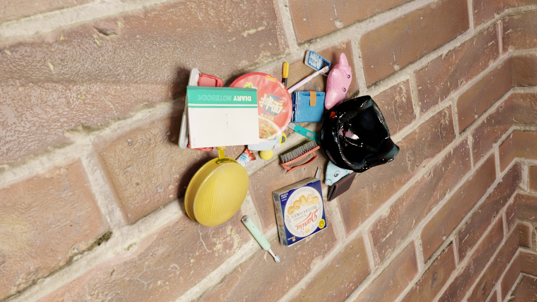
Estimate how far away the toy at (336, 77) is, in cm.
130.6
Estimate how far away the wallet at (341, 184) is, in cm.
140.8
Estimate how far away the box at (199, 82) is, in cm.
98.7
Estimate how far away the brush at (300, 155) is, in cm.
124.5
